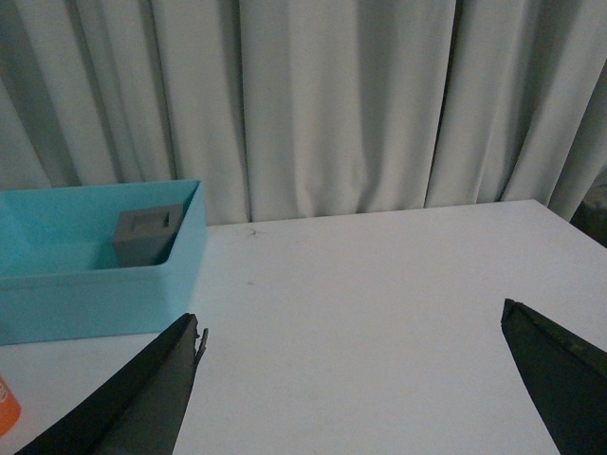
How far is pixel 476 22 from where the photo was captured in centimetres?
52.1

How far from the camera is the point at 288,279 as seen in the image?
547 millimetres

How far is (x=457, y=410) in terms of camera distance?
36.5cm

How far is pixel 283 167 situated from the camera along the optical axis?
62.5 cm

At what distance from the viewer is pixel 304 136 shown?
1.978 ft

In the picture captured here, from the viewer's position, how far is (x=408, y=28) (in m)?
0.519

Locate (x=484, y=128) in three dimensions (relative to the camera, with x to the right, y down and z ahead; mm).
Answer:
(295, -170, 614)

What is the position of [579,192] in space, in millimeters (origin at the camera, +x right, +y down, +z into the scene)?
(509, -73, 692)

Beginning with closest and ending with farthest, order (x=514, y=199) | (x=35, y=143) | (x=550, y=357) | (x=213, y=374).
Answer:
(x=550, y=357) < (x=213, y=374) < (x=35, y=143) < (x=514, y=199)

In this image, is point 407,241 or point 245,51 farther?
point 407,241

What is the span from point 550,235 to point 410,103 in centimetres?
32.3

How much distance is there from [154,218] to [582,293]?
0.599 meters

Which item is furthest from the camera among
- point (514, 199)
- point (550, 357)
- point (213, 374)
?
point (514, 199)

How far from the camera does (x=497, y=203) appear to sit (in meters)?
0.726

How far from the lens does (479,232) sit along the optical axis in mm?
638

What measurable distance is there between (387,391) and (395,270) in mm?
208

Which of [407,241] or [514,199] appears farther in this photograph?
[514,199]

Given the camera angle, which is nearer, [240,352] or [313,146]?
[240,352]

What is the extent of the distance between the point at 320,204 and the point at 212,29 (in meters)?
0.327

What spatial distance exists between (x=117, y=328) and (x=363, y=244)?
376mm

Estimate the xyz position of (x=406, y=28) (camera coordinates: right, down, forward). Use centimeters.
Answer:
(14.2, -28.2, 51.9)

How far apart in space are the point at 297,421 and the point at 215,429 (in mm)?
77

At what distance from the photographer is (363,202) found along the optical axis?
0.702m
